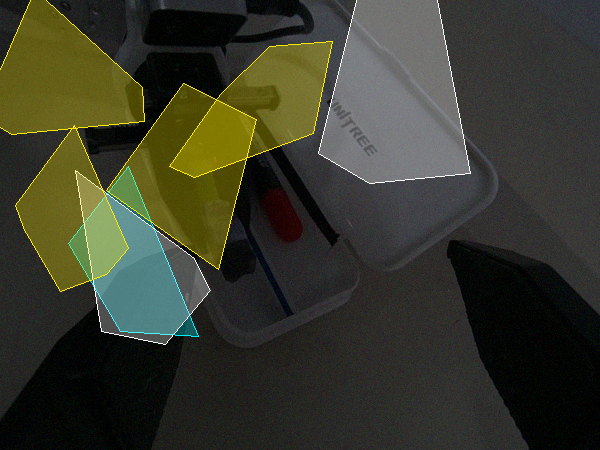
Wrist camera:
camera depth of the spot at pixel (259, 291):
21.4 cm
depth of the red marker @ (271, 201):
23.3 cm
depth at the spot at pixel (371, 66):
24.6 cm
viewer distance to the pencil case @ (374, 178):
22.6 cm
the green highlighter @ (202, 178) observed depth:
19.5 cm
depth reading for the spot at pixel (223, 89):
18.3 cm
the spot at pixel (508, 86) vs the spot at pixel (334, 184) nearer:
The spot at pixel (334, 184)
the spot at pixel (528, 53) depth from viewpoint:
48.4 cm
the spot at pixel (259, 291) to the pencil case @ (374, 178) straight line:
9.8 cm
